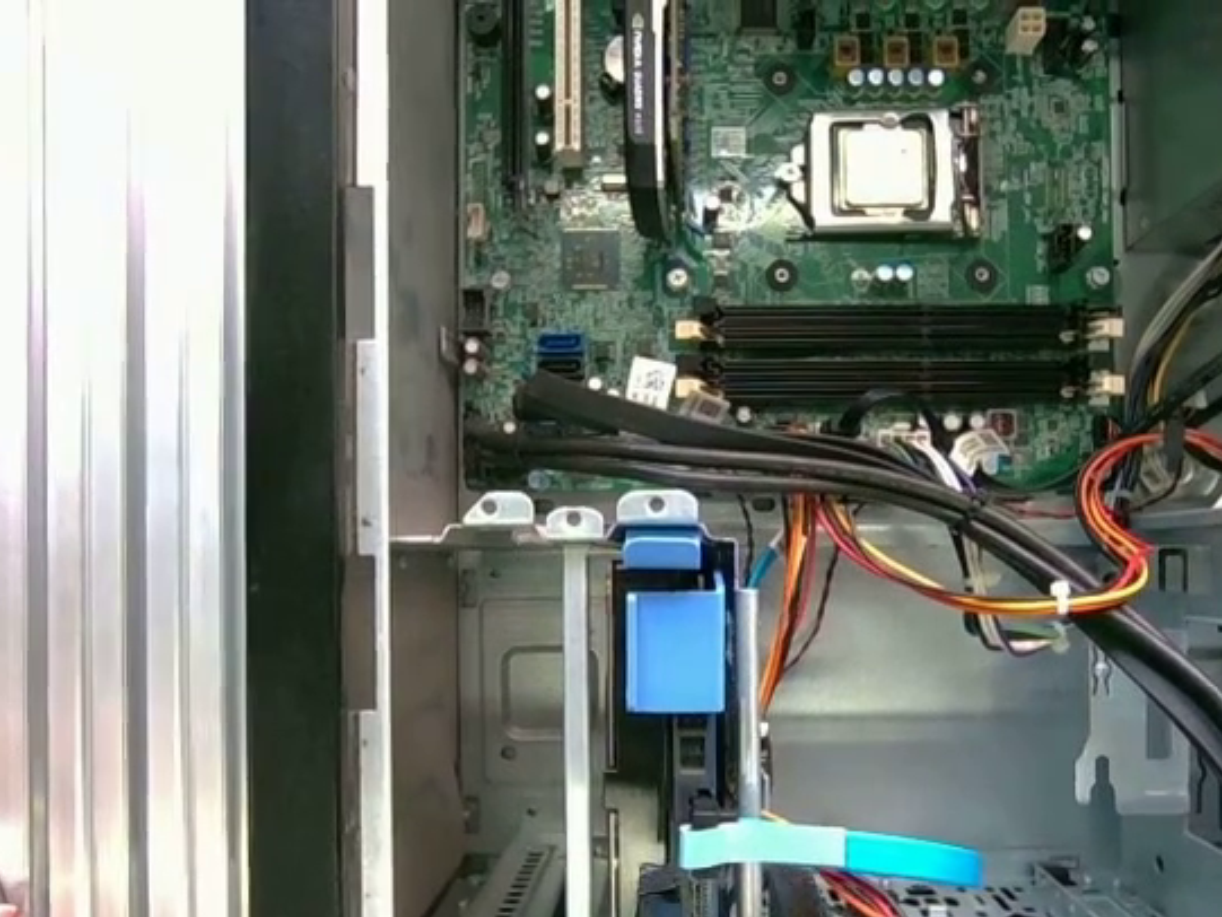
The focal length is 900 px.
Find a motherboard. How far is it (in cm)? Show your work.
Pixel: (753, 213)
Endpoints: (464, 243), (1112, 243)
Apparent size = 1112 - 464 = 648 px
Actual size ≈ 24.3 cm
Depth = focal length × actual size / apparent size = 900 × 24.3 / 648 = 33.8 cm
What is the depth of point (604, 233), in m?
0.333
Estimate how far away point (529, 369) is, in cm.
33.2
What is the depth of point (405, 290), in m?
0.270
